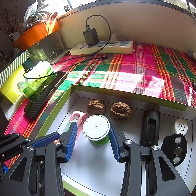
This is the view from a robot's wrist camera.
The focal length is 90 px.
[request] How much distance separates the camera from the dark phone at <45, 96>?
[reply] 21.0 centimetres
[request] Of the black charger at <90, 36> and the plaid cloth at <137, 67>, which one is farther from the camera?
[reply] The black charger
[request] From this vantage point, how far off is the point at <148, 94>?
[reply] 15.5 centimetres
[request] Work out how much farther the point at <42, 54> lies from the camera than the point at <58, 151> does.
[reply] 27.8 centimetres
